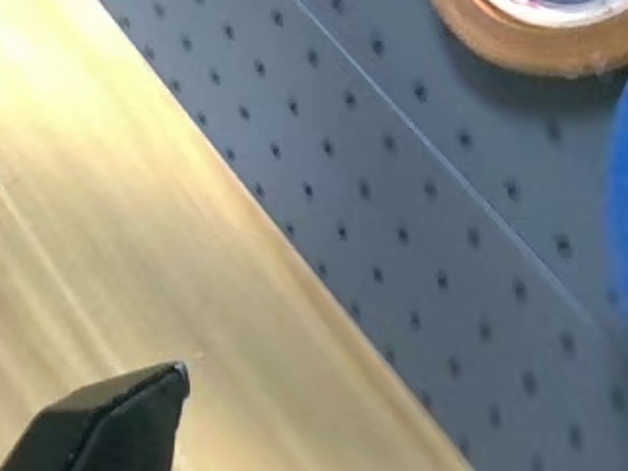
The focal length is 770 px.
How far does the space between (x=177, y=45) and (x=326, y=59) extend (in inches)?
3.89

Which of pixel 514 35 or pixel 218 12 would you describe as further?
pixel 218 12

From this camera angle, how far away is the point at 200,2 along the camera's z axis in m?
0.348

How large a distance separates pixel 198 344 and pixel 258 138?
9.6 centimetres

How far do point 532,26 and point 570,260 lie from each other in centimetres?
7.9

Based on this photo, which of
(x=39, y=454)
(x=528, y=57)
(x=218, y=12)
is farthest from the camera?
(x=218, y=12)

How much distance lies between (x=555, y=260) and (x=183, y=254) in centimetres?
15.1

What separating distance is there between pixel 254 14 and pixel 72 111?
0.091 meters

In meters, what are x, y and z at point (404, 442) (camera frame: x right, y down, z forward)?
(0.036, 0.082, 0.290)

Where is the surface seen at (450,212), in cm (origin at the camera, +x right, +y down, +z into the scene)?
(4.9, -0.8, 27.0)

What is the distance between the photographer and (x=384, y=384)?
0.305 meters

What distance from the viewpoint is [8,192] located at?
12.13 inches

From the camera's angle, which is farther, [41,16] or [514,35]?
[41,16]

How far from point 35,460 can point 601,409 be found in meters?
0.216

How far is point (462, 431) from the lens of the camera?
0.292 metres

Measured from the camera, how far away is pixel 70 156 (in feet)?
1.083

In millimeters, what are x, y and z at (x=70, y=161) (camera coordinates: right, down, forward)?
(-99, -29, 328)

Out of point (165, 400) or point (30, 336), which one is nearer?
point (165, 400)

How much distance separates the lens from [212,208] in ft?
1.103

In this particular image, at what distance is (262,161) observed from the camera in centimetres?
33.8

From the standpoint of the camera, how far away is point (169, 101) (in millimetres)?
369

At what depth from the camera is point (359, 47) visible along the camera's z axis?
281 mm

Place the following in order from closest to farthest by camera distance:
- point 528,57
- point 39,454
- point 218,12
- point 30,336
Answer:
point 39,454 < point 528,57 < point 30,336 < point 218,12
